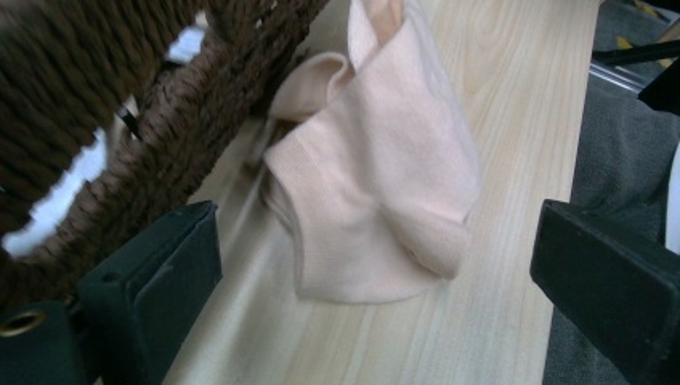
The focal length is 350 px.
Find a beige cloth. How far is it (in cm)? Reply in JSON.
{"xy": [374, 166], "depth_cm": 13.1}
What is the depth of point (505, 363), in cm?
15.3
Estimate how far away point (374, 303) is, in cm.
15.2
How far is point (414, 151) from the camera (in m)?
0.132
